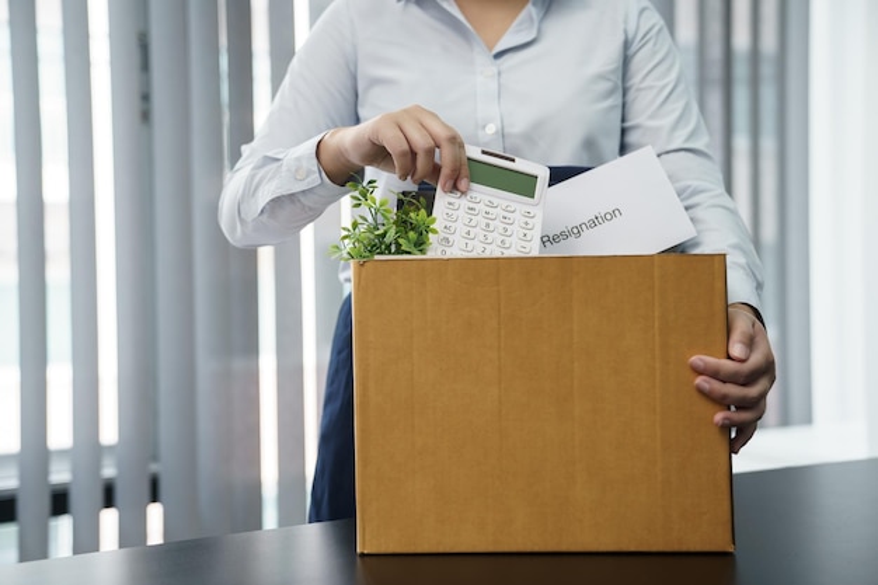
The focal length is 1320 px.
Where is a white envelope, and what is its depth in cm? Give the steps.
Location: (616, 211)
Edge pixels: (543, 222), (679, 199)
Size in pixels = √((679 - 543)² + (222 - 199)²) = 138 px
Physical size ≈ 14.0 cm
Distance = focal length × physical size / size in pixels = 1320 × 14.0 / 138 = 133.9 cm
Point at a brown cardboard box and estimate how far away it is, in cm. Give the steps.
Location: (537, 404)
Edge pixels: (355, 399), (714, 410)
Size in pixels = √((714 - 355)² + (410 - 399)²) = 359 px
Physical size ≈ 31.5 cm
Distance = focal length × physical size / size in pixels = 1320 × 31.5 / 359 = 115.8 cm
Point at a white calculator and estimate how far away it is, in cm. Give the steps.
Location: (492, 208)
Edge pixels: (429, 254), (547, 167)
Size in pixels = √((547 - 429)² + (254 - 167)²) = 147 px
Physical size ≈ 13.8 cm
Distance = focal length × physical size / size in pixels = 1320 × 13.8 / 147 = 123.9 cm
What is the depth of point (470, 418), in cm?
115.4
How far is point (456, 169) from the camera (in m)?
1.233
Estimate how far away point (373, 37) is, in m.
1.716
